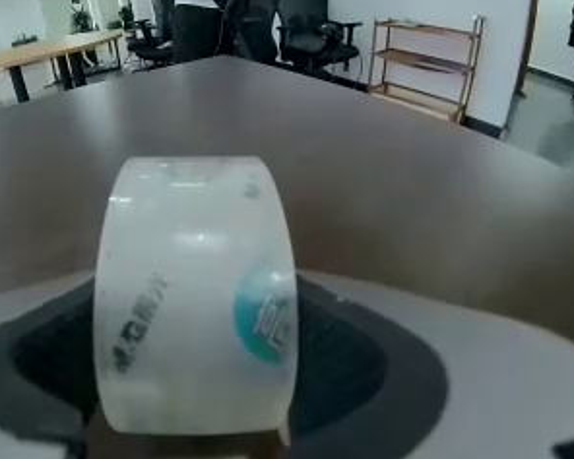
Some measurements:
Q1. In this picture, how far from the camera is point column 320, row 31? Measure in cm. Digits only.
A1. 193

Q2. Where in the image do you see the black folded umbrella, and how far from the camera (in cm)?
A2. Not found

